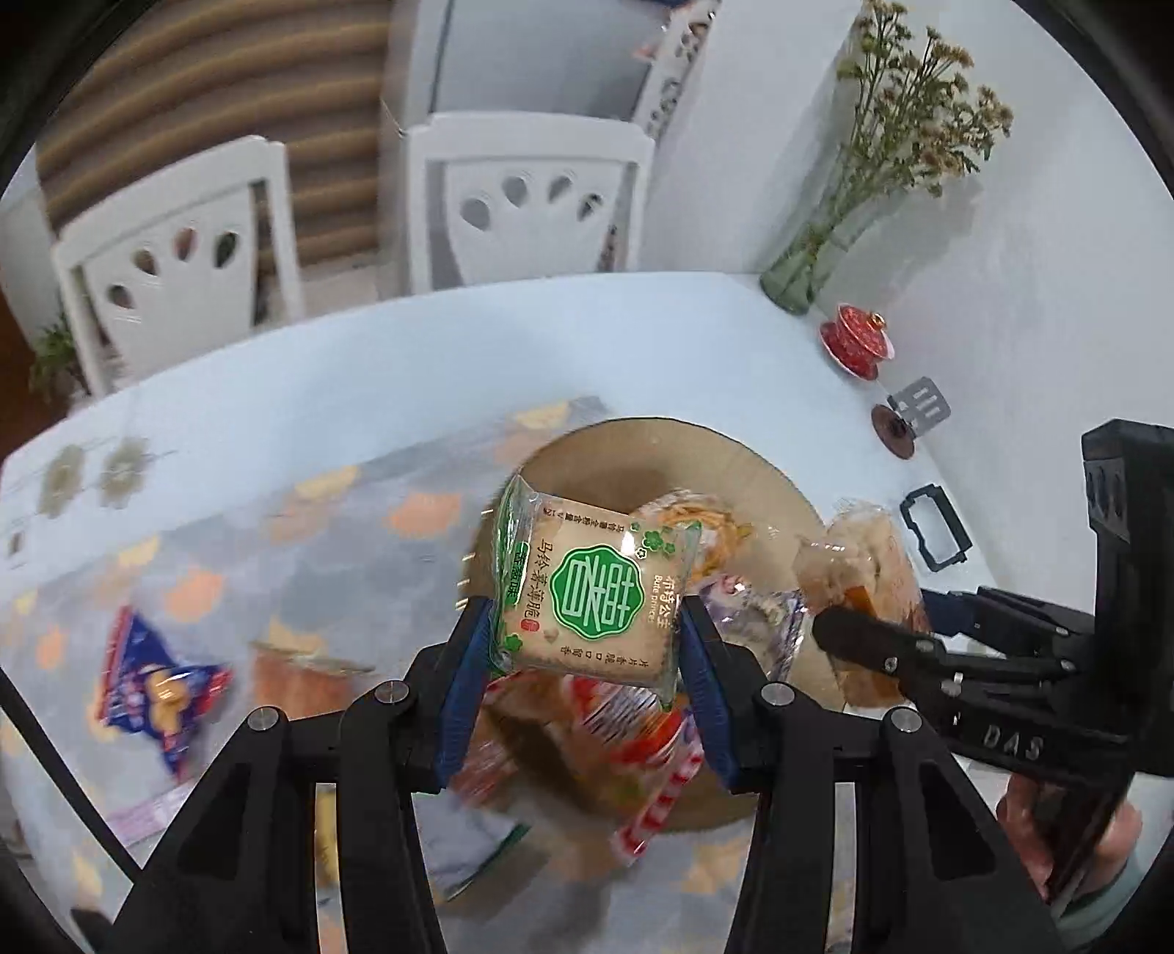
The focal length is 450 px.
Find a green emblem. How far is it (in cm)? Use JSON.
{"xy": [596, 594], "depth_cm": 11.5}
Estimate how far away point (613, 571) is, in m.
0.118
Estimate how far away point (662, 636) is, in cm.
11.0
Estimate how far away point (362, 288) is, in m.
1.308
